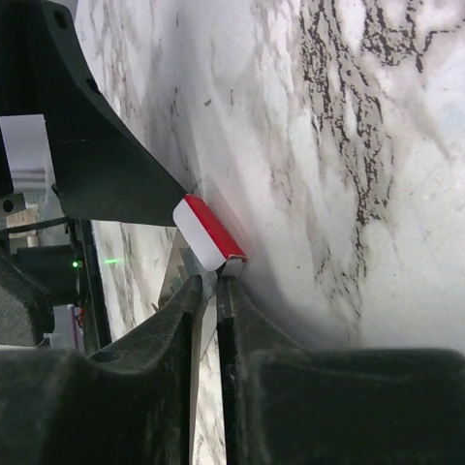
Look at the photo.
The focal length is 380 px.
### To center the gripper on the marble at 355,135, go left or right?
right

